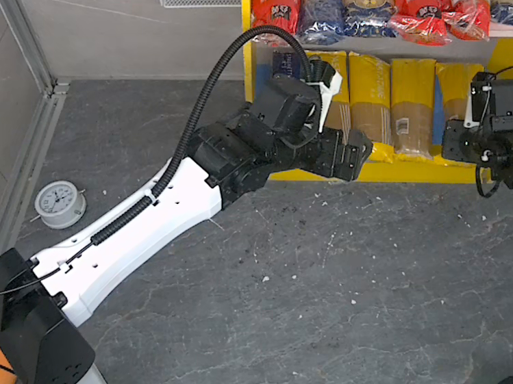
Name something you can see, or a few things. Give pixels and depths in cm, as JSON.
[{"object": "blue-end Chinese spaghetti bag", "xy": [371, 7], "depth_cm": 71.6}]
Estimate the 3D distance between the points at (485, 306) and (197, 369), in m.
0.51
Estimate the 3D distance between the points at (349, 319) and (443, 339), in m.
0.16
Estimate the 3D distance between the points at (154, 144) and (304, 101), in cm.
63.0
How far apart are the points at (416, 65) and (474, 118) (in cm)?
34.0
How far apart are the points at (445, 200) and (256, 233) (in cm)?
39.5
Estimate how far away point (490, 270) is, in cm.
92.2
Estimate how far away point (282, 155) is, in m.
0.59
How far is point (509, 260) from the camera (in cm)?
93.8
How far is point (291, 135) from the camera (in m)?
0.57
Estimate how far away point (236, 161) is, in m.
0.52
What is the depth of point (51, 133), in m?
1.14
